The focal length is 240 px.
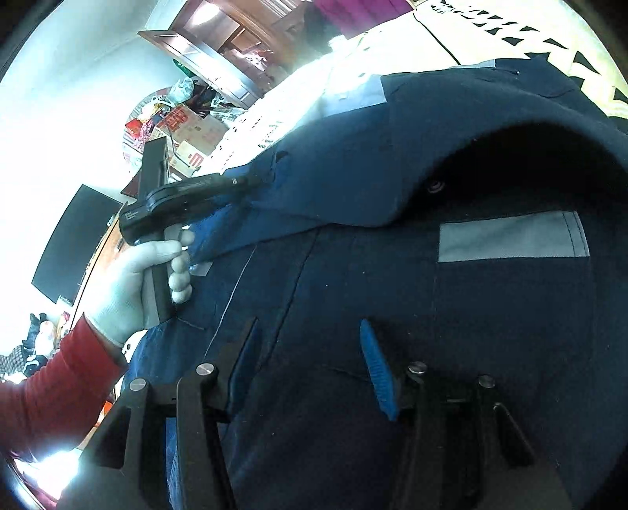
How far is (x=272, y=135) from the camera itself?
1.511 ft

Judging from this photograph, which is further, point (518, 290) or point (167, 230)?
point (167, 230)

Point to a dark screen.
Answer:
(74,239)

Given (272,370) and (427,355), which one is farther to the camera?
(272,370)

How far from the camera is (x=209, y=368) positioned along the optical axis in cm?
7.6

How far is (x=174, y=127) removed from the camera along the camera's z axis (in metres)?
1.428

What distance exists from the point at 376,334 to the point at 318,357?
0.048 meters

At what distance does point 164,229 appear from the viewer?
221mm

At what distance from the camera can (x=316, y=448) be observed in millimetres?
102

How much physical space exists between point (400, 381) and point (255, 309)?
0.140 meters

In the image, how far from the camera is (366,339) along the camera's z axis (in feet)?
0.353

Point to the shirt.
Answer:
(353, 165)

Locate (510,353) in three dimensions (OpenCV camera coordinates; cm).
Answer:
(8.3, 3.9, 7.2)

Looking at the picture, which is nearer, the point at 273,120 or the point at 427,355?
the point at 427,355

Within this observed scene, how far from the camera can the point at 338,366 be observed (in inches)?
5.02

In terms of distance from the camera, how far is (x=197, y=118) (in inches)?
62.54

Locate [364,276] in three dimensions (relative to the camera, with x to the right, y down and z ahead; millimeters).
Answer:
(32, 9, 148)

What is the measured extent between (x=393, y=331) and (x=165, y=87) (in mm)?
2757

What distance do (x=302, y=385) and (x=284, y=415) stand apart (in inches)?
0.87
